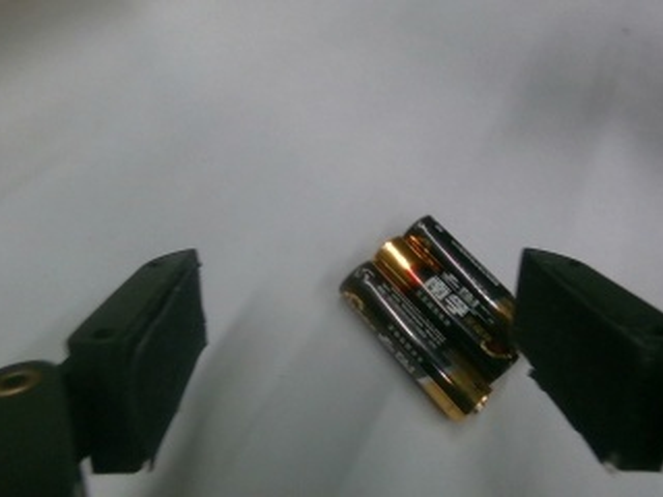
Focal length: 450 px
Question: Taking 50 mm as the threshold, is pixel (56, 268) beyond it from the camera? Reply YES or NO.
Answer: YES

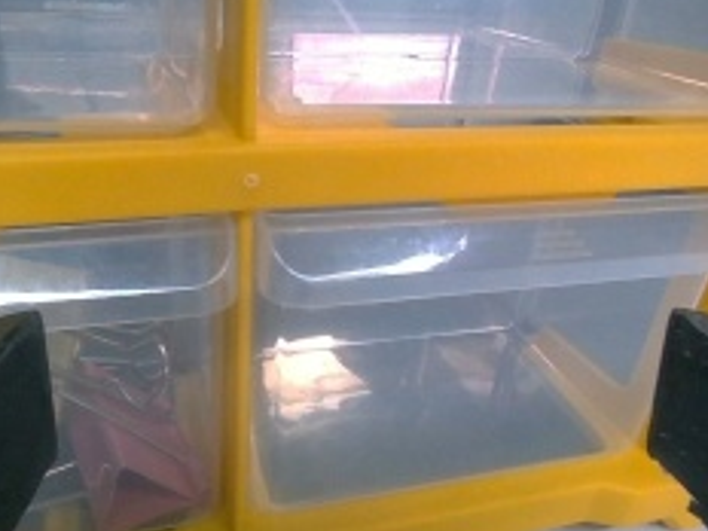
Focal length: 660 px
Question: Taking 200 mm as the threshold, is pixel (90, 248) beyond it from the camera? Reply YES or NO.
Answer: NO

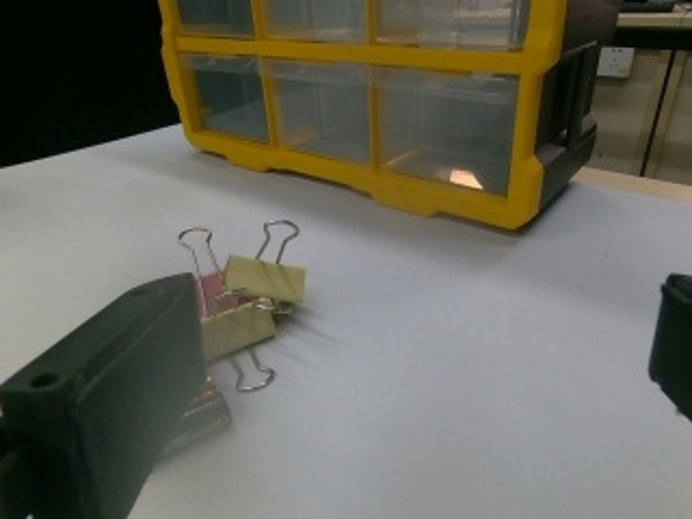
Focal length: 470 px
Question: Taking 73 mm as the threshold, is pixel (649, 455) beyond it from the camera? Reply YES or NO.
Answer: YES

